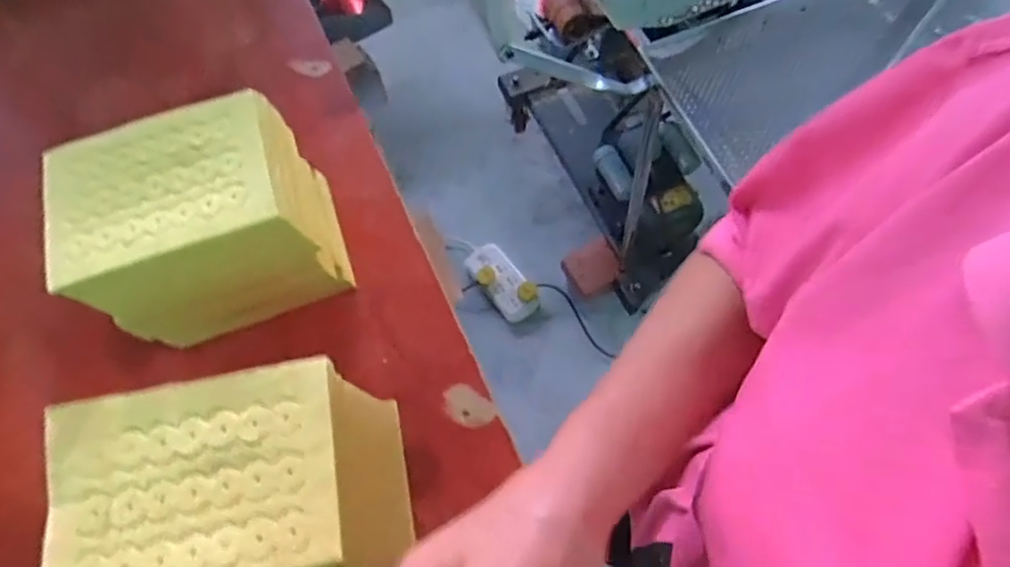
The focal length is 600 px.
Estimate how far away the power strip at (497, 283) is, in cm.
148.5
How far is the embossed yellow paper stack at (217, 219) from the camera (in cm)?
48.4
